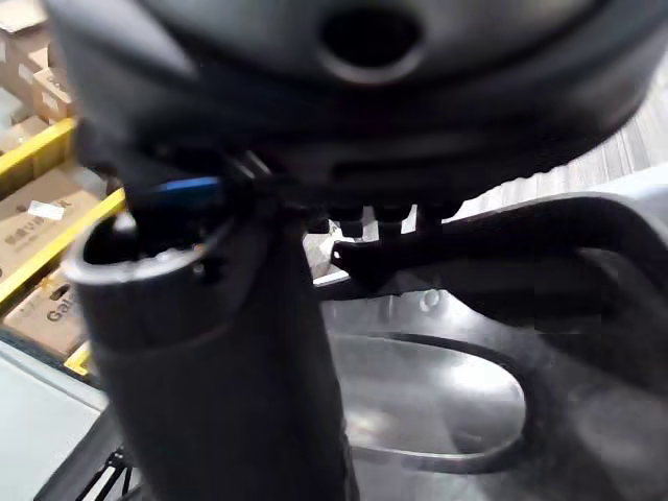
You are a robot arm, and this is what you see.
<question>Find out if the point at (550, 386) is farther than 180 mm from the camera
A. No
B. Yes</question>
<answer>A.</answer>
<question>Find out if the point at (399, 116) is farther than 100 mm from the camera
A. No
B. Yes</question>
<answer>A.</answer>
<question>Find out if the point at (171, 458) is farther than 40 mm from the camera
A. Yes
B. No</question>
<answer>A.</answer>
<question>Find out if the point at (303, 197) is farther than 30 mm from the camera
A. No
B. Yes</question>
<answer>B.</answer>
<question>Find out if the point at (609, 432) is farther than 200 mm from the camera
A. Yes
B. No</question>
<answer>B.</answer>
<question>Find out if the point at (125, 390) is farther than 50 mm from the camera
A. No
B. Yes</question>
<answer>B.</answer>
